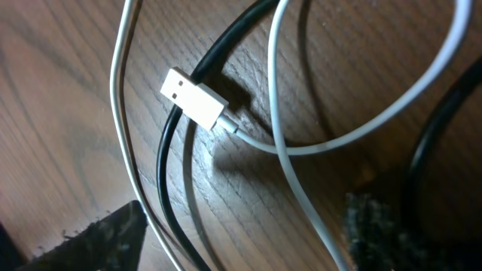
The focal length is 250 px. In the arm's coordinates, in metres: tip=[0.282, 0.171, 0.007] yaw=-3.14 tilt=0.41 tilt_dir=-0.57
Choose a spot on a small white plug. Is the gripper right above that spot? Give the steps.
Small white plug: at (201, 102)
Where the gripper would land: (252, 202)
Gap right in the image ≈ -0.016 m
Gap up in the image ≈ 0.046 m
Image right, in the arm's axes = (cos(yaw), sin(yaw)) = (cos(-3.14), sin(-3.14)) = (-1.000, -0.002)
Image up, in the arm's axes = (-sin(yaw), cos(yaw)) = (0.002, -1.000)
Move = gap right × image right + gap up × image up = -0.016 × (-1.000, -0.002) + 0.046 × (0.002, -1.000) = (0.016, -0.046) m
Goal = tip + move = (0.282, 0.171) + (0.016, -0.046) = (0.298, 0.125) m
Length of the move = √(0.016² + (-0.046)²) = 0.049 m
Lined up (within 0.02 m)? 0.049 ≥ 0.02, so no
